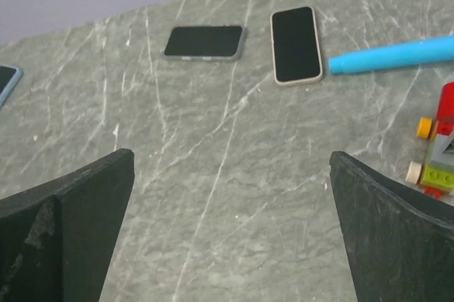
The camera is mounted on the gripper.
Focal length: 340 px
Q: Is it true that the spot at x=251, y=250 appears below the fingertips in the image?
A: Yes.
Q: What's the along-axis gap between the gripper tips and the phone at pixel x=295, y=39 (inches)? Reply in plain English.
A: Around 14.8 inches forward.
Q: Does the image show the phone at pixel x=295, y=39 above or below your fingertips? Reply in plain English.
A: The phone at pixel x=295, y=39 appears above the fingertips in the image.
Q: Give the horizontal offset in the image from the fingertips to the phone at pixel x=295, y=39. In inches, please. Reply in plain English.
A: I'd say 3.6 inches right.
